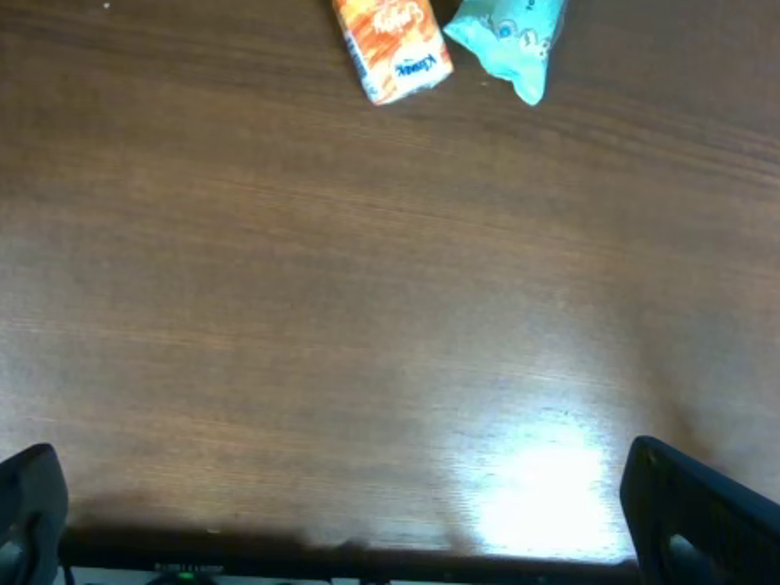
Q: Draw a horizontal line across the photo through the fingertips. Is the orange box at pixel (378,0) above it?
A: yes
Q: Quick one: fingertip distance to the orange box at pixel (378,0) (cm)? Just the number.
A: 31.5
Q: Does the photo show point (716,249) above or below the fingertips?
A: above
